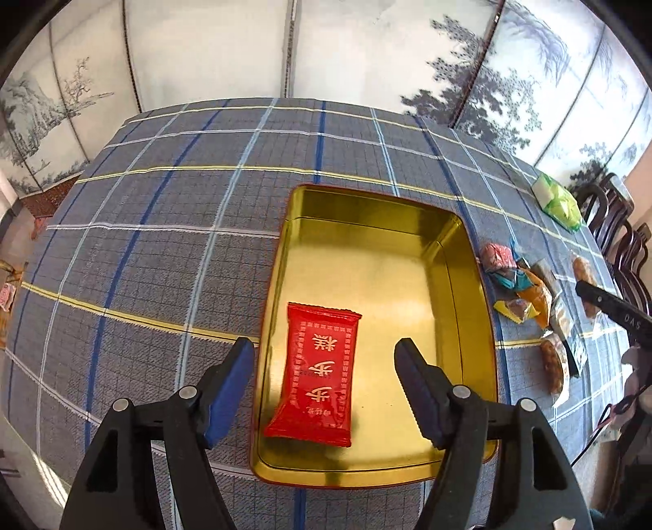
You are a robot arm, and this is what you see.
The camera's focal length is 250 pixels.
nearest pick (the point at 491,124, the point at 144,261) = point at 144,261
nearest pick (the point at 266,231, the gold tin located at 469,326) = gold tin located at 469,326
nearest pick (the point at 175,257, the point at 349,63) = point at 175,257
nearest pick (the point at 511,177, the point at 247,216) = point at 247,216
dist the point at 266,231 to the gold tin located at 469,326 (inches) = 8.6
